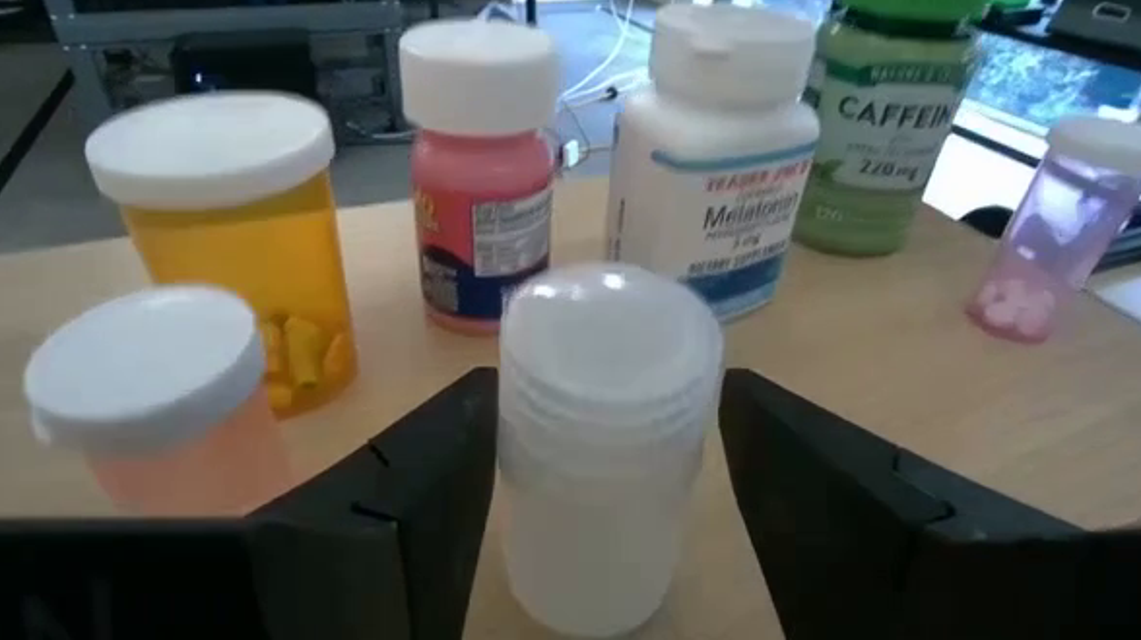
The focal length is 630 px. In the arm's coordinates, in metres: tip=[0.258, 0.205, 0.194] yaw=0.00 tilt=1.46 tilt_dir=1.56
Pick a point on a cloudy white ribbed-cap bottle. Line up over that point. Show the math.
Cloudy white ribbed-cap bottle: at (594, 425)
Where the gripper would land: (609, 407)
Error right in the picture ≈ -0.004 m
Error up in the picture ≈ -0.010 m
Picture right, in the arm's axes = (cos(yaw), sin(yaw)) = (cos(0.00), sin(0.00)) = (1.000, 0.000)
Picture up, in the arm's axes = (-sin(yaw), cos(yaw)) = (0.000, 1.000)
Move = error right * picture right + error up * picture up = -0.004 * (1.000, 0.000) + (-0.010) * (0.000, 1.000) = (-0.004, -0.010) m
Target = tip + move = (0.258, 0.205) + (-0.004, -0.010) = (0.254, 0.195) m
Distance to move = sqrt((-0.004)^2 + (-0.010)^2) = 0.011 m
Lined up before moving (within 0.02 m)? 0.011 < 0.02, so yes
